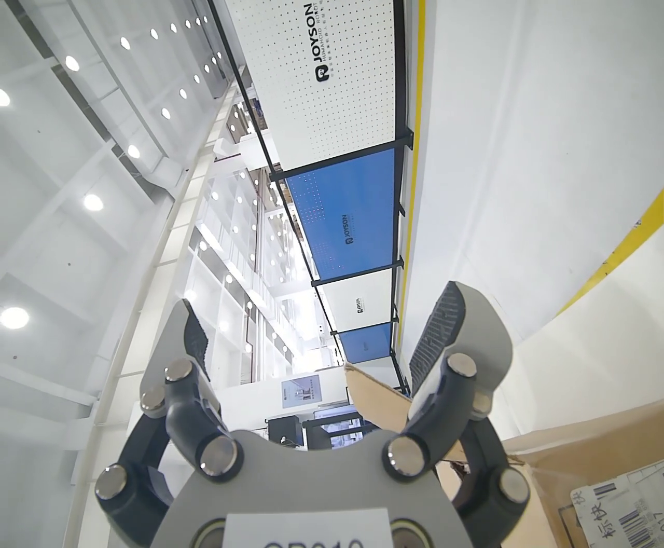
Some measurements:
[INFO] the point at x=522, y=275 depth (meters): 1.118
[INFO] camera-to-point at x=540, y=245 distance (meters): 0.970
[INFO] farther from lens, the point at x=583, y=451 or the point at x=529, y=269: point at x=529, y=269
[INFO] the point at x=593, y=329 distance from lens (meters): 0.227
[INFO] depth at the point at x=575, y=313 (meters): 0.251
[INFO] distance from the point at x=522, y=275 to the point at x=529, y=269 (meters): 0.064
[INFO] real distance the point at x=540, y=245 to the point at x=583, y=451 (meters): 1.136
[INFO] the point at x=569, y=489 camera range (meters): 0.118
